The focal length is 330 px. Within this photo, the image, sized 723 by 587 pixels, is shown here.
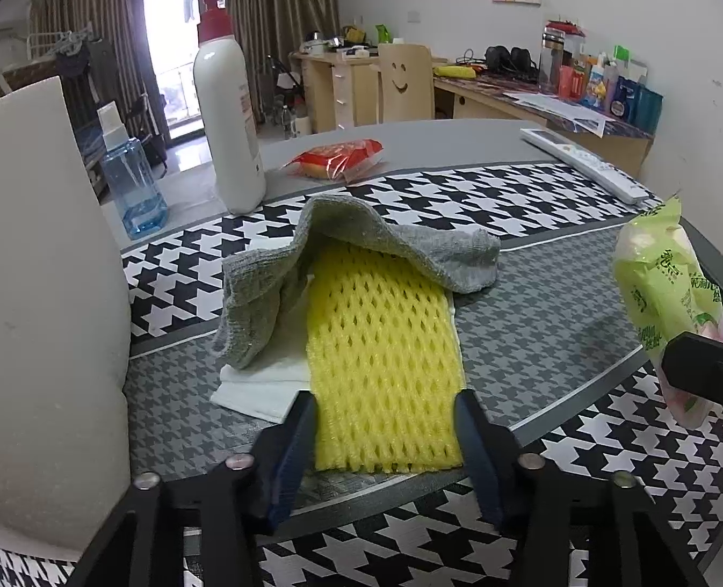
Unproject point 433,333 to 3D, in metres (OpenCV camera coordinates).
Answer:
(0.032, 0.018, 0.145)

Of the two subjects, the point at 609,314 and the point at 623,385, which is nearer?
the point at 623,385

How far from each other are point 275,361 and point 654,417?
199 mm

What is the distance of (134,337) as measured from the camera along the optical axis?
173 millimetres

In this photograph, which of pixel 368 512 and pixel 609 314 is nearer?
pixel 368 512

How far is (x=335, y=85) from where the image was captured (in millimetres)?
1689

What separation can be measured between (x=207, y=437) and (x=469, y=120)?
0.505 meters

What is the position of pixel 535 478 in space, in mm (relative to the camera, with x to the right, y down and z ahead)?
(41, 44, 62)

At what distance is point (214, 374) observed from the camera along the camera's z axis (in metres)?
0.152

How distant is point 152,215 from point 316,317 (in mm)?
218

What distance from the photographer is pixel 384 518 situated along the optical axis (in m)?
0.103

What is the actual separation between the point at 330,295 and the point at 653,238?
0.451 ft

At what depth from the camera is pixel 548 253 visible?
0.205 m

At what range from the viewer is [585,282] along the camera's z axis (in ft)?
0.602

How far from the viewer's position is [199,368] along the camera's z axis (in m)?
0.156

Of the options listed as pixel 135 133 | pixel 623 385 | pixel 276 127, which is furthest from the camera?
pixel 276 127

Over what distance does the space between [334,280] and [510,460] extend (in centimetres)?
11.0

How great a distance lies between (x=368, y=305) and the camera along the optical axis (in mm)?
147

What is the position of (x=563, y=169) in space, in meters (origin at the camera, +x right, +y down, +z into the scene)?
(0.233, -0.149, 0.316)

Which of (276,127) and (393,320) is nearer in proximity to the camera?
(393,320)

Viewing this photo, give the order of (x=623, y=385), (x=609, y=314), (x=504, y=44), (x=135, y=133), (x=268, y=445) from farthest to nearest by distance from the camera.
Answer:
(x=135, y=133)
(x=504, y=44)
(x=609, y=314)
(x=623, y=385)
(x=268, y=445)

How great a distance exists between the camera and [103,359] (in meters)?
0.125

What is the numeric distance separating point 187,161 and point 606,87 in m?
3.058
